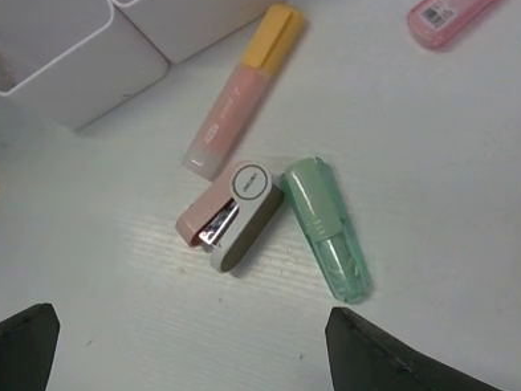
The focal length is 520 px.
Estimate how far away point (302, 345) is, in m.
0.297
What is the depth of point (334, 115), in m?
0.308
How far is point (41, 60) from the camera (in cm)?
35.5
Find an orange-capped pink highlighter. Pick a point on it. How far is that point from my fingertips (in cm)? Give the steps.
Where the fingertips would meet: at (188, 318), depth: about 14.9 cm
Orange-capped pink highlighter: at (244, 89), depth: about 31.9 cm
Ahead = object depth - fingertip depth = 31.9 - 14.9 = 17.0 cm
Right of the fingertips: about 2.8 cm
Down from the fingertips: about -11.9 cm
Straight-line distance = sqrt(ahead^2 + right^2 + down^2) = sqrt(17.0^2 + 2.8^2 + (-11.9)^2) = 20.9 cm
